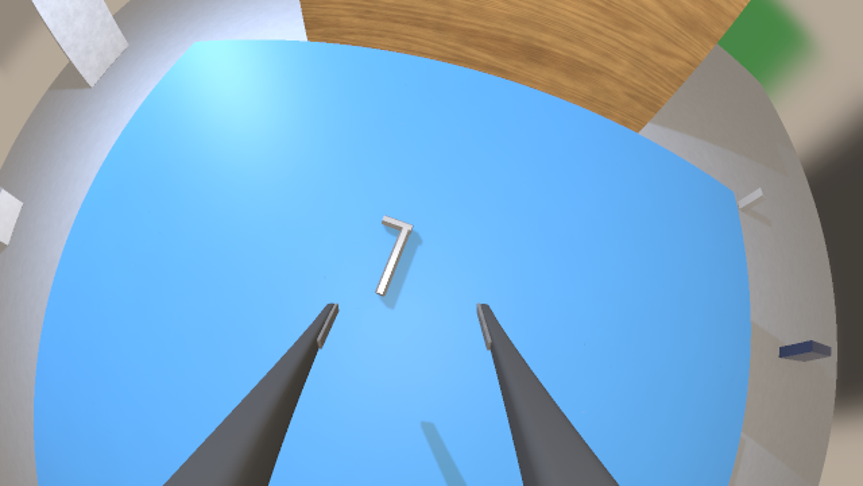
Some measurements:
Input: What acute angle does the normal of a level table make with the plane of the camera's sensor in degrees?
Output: 69
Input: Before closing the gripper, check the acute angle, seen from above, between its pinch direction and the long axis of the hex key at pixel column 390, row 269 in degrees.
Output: 70
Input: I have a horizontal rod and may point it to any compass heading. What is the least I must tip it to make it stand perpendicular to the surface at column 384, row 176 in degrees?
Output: 90
